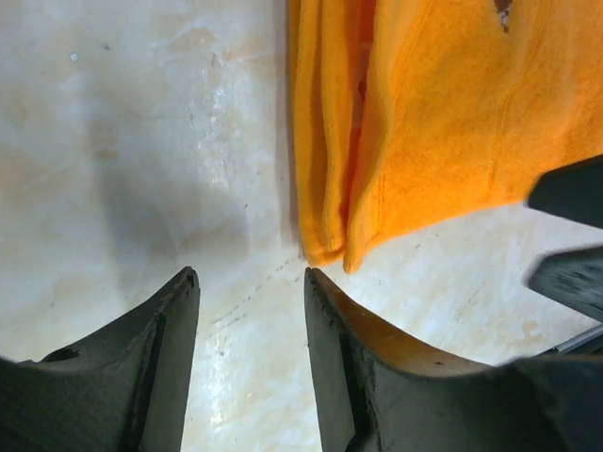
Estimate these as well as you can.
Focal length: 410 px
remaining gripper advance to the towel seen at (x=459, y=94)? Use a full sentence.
Along the gripper's pointing direction, the towel seen at (x=459, y=94) lies ahead of the fingertips by 3.2 inches.
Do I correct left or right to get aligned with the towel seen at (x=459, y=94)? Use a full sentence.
Relative to my fingers, the towel seen at (x=459, y=94) is on my right.
